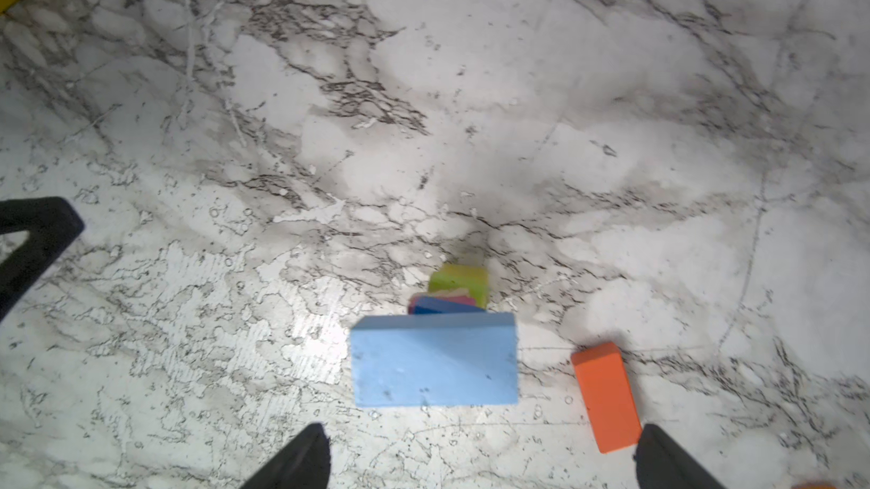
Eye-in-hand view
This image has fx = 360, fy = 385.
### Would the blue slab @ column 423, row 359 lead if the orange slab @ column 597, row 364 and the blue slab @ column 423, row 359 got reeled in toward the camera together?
Yes

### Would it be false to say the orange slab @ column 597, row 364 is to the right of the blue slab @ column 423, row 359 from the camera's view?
No

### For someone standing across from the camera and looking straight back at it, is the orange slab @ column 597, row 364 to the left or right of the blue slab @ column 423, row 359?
Left

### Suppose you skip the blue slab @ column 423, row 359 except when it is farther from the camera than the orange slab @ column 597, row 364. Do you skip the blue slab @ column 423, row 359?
Yes

